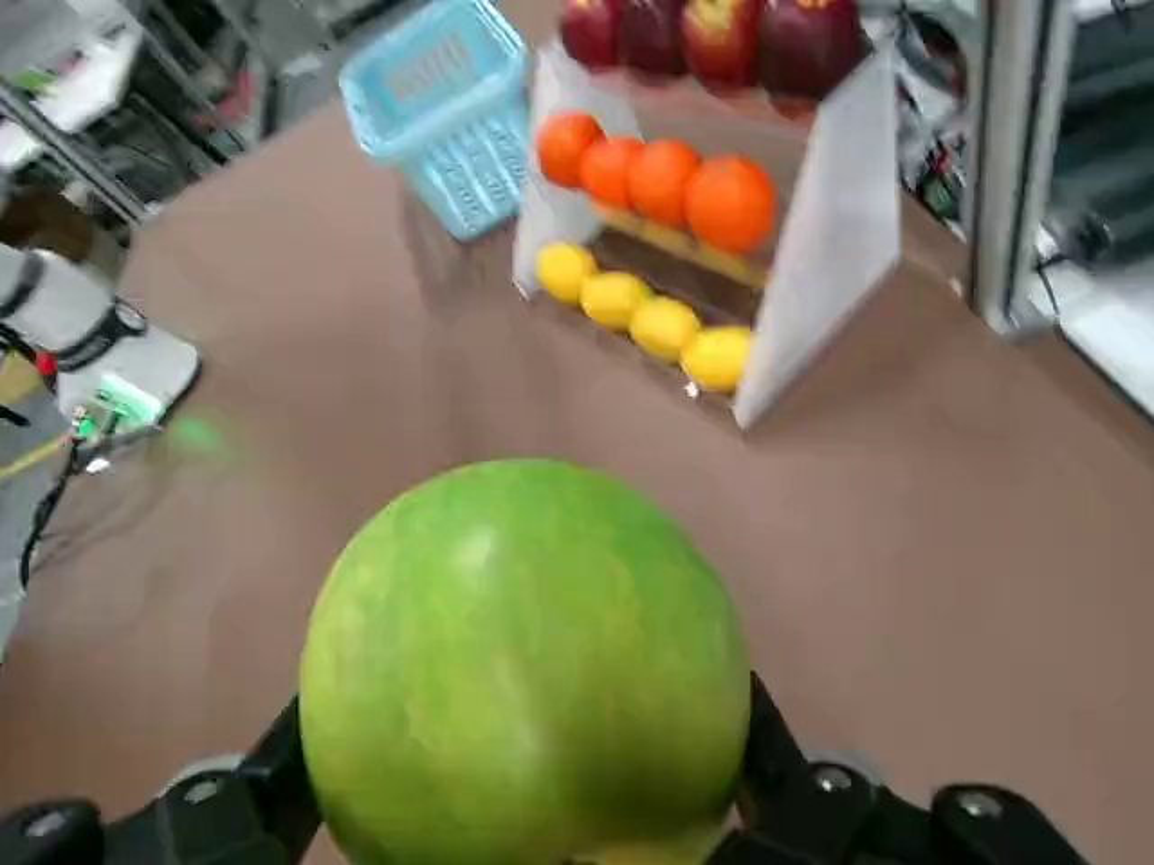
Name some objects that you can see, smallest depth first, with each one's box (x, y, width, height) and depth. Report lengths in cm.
1. metal profile post: [966, 0, 110, 333], 42.9 cm
2. dark red apple: [759, 0, 108, 101], 49.8 cm
3. dark red apple: [682, 0, 81, 90], 53.7 cm
4. orange fruit: [685, 155, 92, 99], 58.3 cm
5. dark red apple: [620, 0, 67, 77], 58.9 cm
6. yellow lemon: [680, 326, 72, 65], 62.6 cm
7. orange fruit: [627, 141, 74, 86], 62.7 cm
8. yellow lemon: [629, 297, 72, 65], 66.8 cm
9. orange fruit: [581, 137, 63, 72], 67.8 cm
10. yellow lemon: [581, 272, 70, 58], 70.8 cm
11. orange fruit: [537, 114, 67, 75], 71.2 cm
12. yellow lemon: [536, 243, 63, 62], 75.7 cm
13. blue plastic basket: [341, 0, 187, 240], 103.4 cm
14. metal profile post: [0, 79, 148, 146], 151.7 cm

